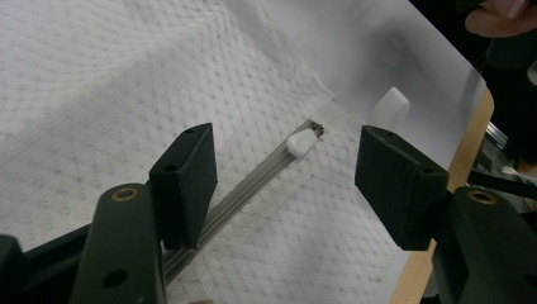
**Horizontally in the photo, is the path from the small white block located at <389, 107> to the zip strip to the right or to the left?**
left

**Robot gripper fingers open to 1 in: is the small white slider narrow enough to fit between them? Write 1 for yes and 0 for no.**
1

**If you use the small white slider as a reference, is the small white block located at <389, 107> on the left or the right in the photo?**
right

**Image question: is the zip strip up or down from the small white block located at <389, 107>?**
down

